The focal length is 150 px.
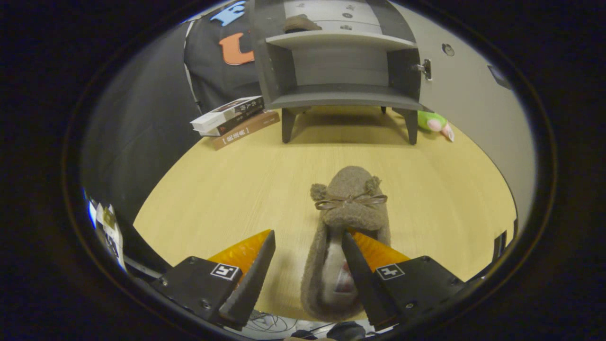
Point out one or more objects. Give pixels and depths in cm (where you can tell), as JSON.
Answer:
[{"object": "grey wall", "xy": [478, 104]}, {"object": "pale wood-grain table", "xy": [227, 190], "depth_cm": 28.3}, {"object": "metal latch", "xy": [425, 68]}, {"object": "thin ribbon bow", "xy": [349, 202]}]

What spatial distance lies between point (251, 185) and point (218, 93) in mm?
790

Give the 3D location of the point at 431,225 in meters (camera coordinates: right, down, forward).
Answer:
(0.179, 0.081, 0.160)

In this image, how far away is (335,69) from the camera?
15.99 inches

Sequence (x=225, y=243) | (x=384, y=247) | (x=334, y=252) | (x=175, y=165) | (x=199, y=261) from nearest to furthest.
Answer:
(x=199, y=261) < (x=384, y=247) < (x=334, y=252) < (x=225, y=243) < (x=175, y=165)

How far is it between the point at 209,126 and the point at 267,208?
0.366 meters

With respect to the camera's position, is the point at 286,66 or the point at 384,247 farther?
the point at 286,66

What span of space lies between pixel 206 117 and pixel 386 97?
548mm

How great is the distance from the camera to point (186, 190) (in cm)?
30.1

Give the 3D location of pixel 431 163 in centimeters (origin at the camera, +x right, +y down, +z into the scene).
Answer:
(27.8, -3.4, 26.8)

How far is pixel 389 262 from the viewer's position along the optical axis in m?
0.078

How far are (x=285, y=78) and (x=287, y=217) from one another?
0.409m

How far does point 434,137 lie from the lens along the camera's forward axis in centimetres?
36.2

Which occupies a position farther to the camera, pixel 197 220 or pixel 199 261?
pixel 197 220

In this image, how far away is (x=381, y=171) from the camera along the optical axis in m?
0.273

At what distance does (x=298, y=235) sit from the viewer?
0.191m

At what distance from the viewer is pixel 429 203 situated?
7.50 inches

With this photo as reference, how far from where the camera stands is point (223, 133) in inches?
17.27
